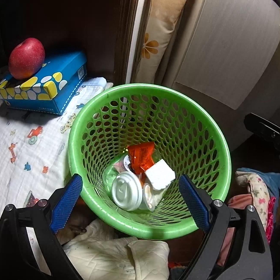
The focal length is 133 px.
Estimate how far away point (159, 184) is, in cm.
29.8
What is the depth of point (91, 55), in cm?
27.4
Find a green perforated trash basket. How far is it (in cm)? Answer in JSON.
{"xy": [205, 120], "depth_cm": 23.9}
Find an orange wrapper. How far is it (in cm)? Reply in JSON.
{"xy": [142, 155], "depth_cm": 36.2}
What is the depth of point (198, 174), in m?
0.26
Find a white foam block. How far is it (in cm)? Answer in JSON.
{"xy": [159, 174], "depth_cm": 30.6}
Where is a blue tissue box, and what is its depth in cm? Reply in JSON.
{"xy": [47, 86], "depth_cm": 17.9}
